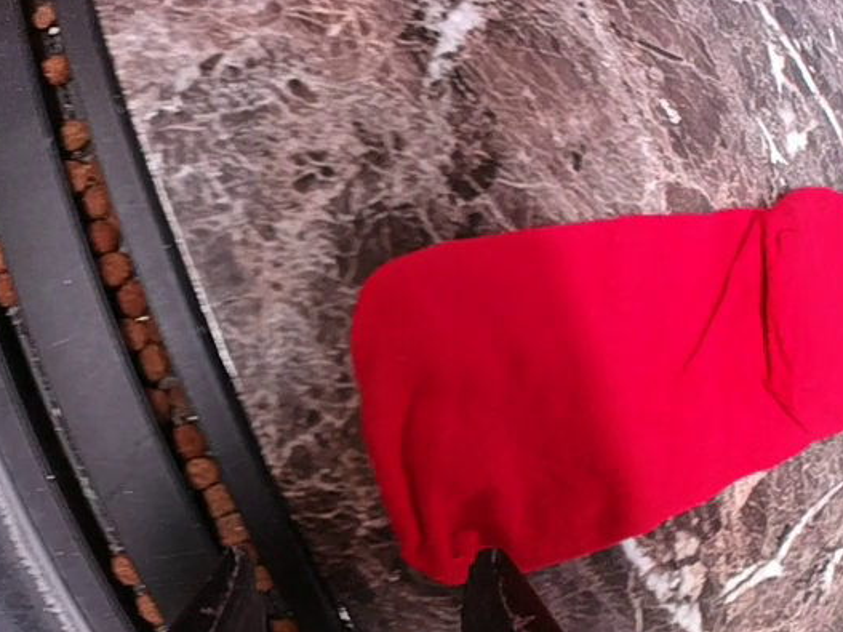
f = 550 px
- So is the red sock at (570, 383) left of the fingers, or right of them?
= right
- how much further forward from the gripper tips to the red sock
Report lengths in inches. Digits only.
= 2
